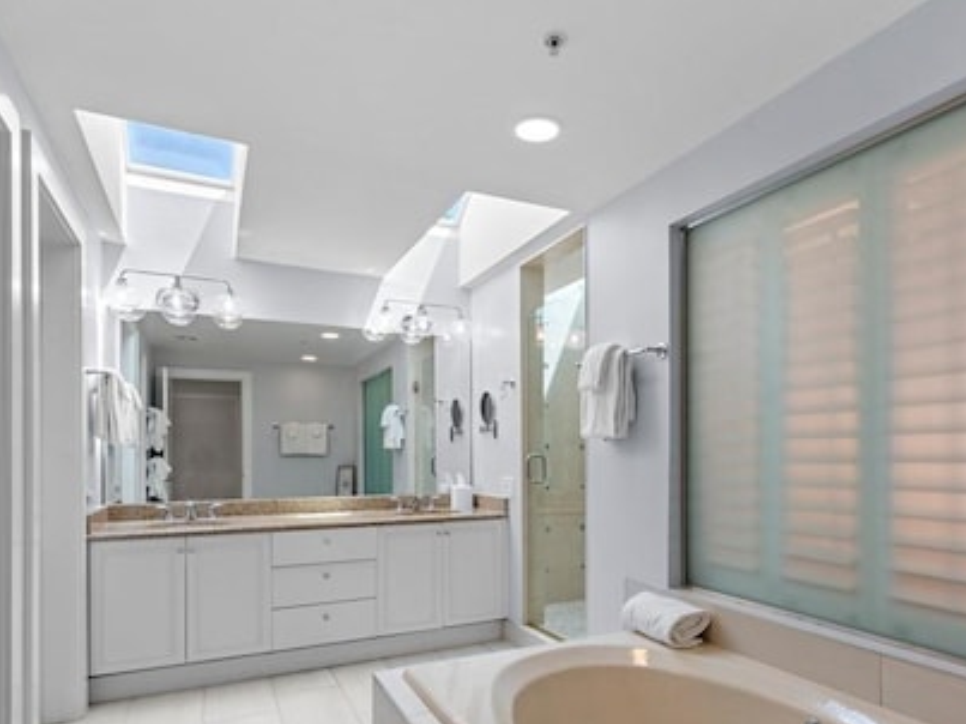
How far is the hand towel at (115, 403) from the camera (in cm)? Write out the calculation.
Edges: (115, 371), (115, 446)
Real span ≈ 35.3 cm
Apparent span = 446 - 371 = 75 px
Focal length ≈ 640 px
Depth = focal length * real span / apparent span = 640 * 35.3 / 75 = 301.2 cm
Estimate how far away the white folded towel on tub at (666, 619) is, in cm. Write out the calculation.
Edges: (623, 604), (707, 633)
Real span ≈ 30.6 cm
Apparent span = sqrt((707 - 623)^2 + (633 - 604)^2) = 89 px
Depth = focal length * real span / apparent span = 640 * 30.6 / 89 = 220.0 cm
